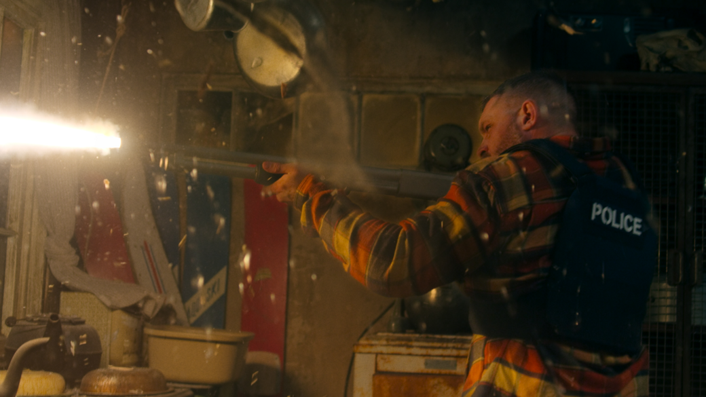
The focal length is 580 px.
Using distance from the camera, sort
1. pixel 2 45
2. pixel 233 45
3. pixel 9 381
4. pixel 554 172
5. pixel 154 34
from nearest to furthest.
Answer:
pixel 554 172 < pixel 9 381 < pixel 2 45 < pixel 233 45 < pixel 154 34

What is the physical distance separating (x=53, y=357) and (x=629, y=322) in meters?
1.98

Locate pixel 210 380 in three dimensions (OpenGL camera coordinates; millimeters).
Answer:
(-657, -841, -2693)

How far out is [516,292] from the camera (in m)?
1.00

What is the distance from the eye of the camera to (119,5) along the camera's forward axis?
3.61m

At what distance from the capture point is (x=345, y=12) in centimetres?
371

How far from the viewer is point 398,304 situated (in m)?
3.04

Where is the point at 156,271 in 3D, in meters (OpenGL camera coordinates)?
(-1.16, -0.43, -3.43)

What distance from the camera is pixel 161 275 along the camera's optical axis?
136 inches

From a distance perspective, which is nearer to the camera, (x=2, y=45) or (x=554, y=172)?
(x=554, y=172)

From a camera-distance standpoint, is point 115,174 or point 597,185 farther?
point 115,174

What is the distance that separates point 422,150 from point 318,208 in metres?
2.52

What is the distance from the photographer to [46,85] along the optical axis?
2.86 metres

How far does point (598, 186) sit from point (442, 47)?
110 inches

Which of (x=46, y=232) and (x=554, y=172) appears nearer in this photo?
(x=554, y=172)

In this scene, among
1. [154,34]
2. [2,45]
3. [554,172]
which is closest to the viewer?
[554,172]

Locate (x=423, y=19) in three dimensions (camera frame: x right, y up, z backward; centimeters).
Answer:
(45, 114, -370)

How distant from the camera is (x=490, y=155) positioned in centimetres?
122

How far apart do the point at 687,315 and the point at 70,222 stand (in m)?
3.29

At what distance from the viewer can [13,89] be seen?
2662 mm

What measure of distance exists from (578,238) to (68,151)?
9.23ft

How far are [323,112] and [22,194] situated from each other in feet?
5.68

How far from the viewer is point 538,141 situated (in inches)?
41.2
